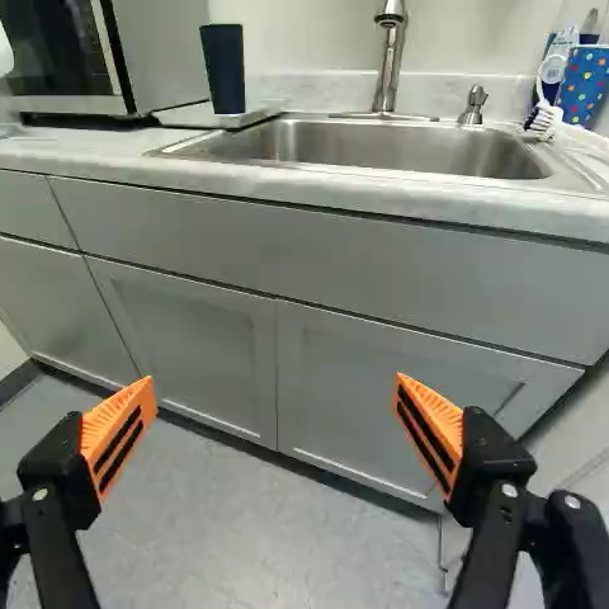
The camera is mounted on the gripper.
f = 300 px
I'd like to know the width of the dark blue cup seen at (225, 69).
[a] 8 centimetres [b] 4 centimetres
a
Give me the depth of the metal sink.
[a] 39 centimetres [b] 73 centimetres [c] 21 centimetres [d] 136 centimetres
b
From where this photo was taken, how far away is the polka-dot cup seen at (589, 86)?
[a] 89 centimetres [b] 53 centimetres
b
From the camera, how far is the dark blue cup seen at (225, 69)?
[a] 61 centimetres [b] 36 centimetres
a
